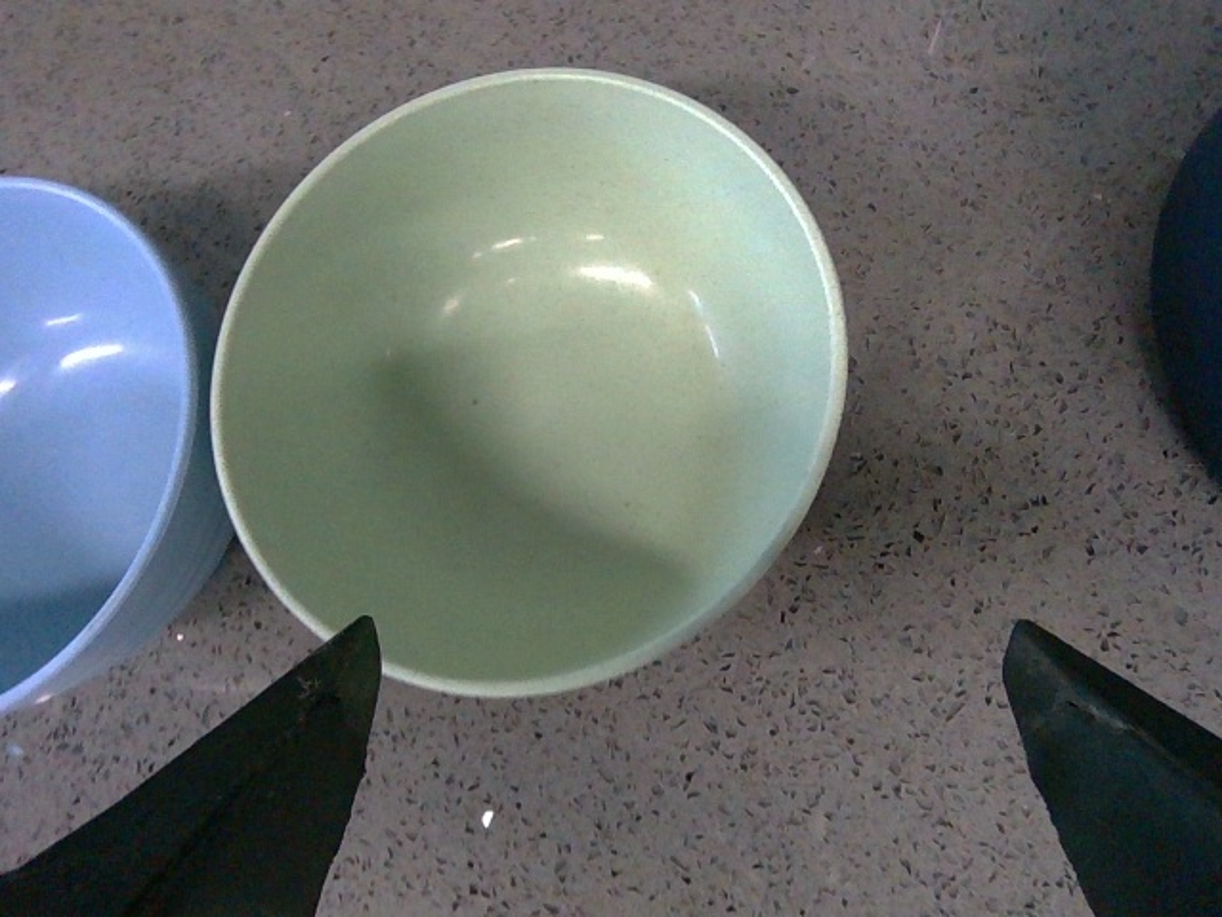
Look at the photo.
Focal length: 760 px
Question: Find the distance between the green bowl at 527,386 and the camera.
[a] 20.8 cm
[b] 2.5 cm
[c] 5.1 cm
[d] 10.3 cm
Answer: a

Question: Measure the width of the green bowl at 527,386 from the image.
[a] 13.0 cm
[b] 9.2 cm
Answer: a

